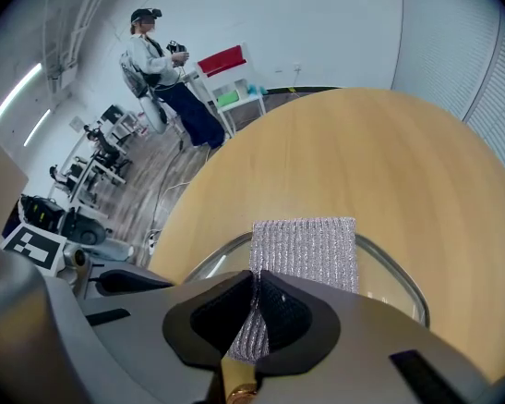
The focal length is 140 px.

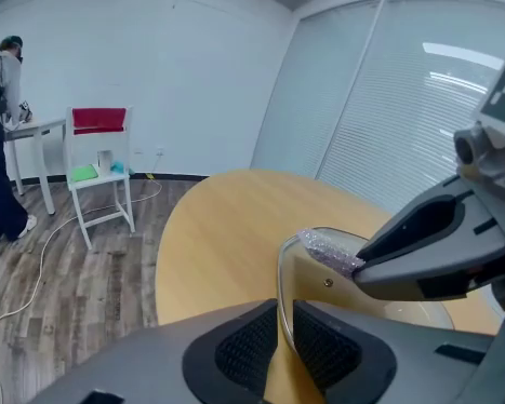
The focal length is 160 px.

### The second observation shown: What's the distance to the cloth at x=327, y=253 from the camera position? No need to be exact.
~4 inches

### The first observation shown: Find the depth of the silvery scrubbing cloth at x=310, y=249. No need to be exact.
~4 inches

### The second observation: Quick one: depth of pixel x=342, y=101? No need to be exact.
~39 inches

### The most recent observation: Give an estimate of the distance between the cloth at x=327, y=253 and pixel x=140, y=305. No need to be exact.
~40 inches

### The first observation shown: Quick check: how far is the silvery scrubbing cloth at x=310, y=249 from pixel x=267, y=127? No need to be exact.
~9 inches

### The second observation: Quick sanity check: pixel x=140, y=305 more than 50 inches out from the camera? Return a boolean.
false

